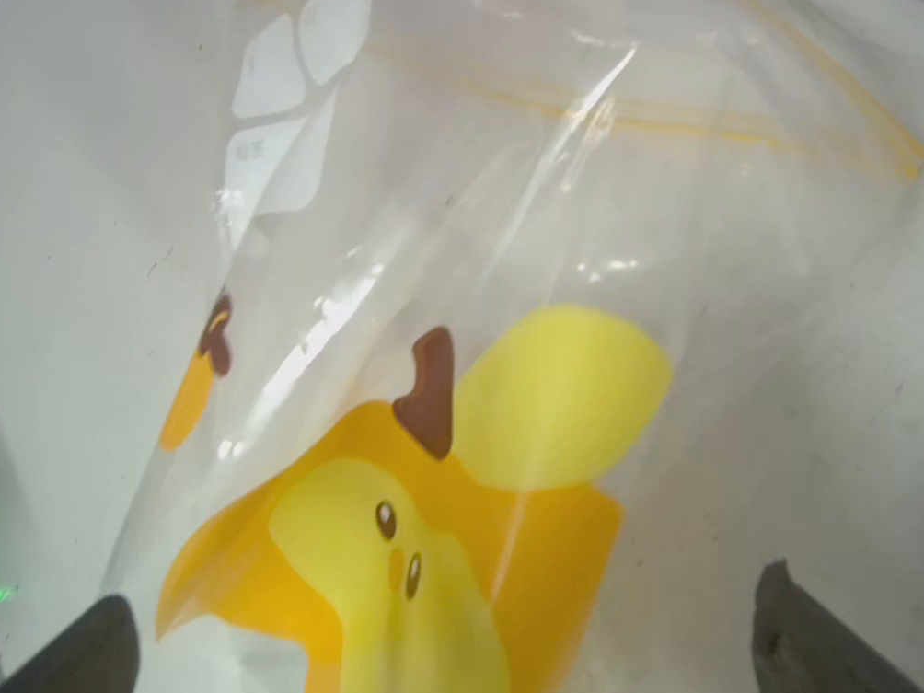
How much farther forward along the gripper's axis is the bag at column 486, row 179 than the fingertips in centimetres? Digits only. 10.2
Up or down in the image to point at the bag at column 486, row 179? up
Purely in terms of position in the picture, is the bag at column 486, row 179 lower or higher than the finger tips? higher
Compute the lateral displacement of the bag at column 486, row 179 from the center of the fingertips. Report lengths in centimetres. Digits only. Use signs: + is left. -2.5
